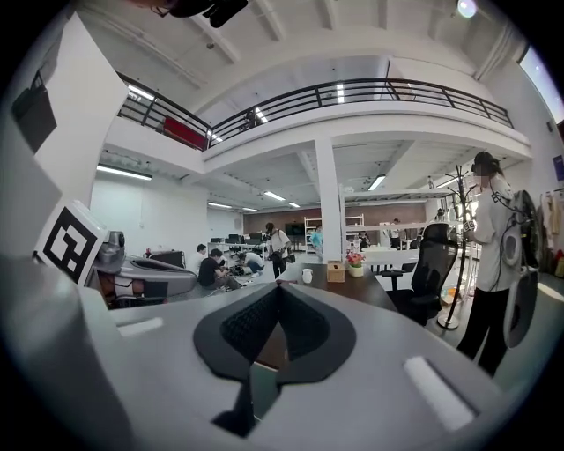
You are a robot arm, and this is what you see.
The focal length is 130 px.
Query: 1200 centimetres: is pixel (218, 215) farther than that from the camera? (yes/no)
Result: no
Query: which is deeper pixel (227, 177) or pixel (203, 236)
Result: pixel (203, 236)
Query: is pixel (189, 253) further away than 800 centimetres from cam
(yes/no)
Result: no
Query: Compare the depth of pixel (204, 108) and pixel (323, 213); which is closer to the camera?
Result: pixel (323, 213)
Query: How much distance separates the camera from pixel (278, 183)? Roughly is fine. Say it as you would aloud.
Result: three hundred eighty-six centimetres
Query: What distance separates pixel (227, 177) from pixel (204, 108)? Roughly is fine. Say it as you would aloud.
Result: two hundred thirty-one centimetres
